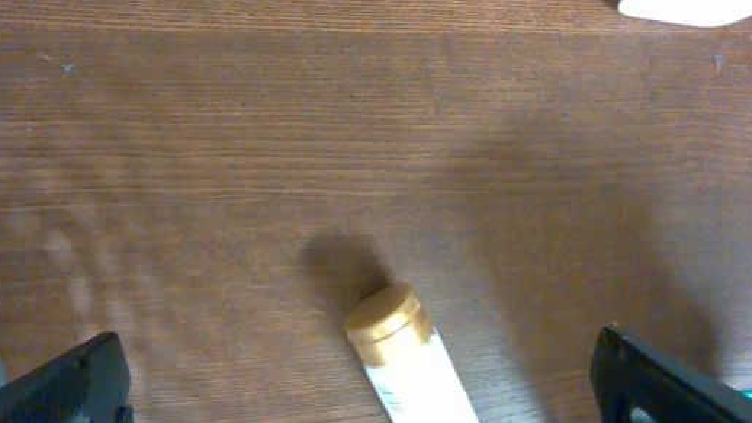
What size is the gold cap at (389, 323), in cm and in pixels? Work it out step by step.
Real size ≈ 4.4 cm
Opposite edges: (354, 344), (421, 305)
Size in the image = √((421 − 354)² + (344 − 305)²) = 78 px
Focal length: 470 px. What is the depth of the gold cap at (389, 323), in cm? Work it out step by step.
Depth = focal length × real size / size in the image = 470 × 4.4 / 78 = 26.5 cm
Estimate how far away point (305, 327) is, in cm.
30.5
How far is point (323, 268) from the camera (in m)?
0.304
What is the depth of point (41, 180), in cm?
27.9
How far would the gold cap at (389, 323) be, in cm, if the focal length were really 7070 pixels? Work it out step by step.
Depth = focal length × real size / size in the image = 7070 × 4.4 / 78 = 398.8 cm
